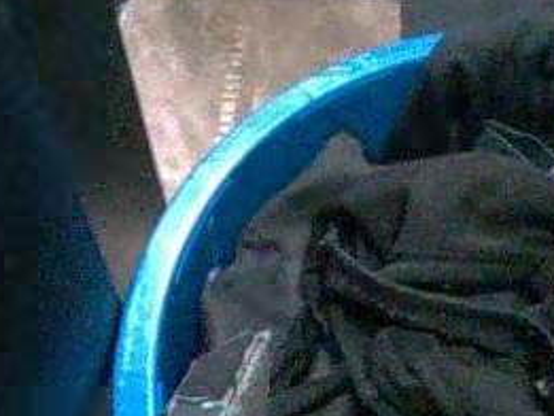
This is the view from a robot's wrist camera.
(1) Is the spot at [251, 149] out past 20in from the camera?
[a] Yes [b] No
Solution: [b] No
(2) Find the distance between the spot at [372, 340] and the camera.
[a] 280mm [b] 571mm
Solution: [a] 280mm
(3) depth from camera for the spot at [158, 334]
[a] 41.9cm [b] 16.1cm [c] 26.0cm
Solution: [c] 26.0cm
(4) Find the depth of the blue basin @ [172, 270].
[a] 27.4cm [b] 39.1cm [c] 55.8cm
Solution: [a] 27.4cm
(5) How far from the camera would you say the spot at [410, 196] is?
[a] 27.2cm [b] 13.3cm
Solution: [a] 27.2cm
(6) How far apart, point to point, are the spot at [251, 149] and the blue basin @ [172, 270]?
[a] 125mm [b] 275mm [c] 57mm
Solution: [c] 57mm
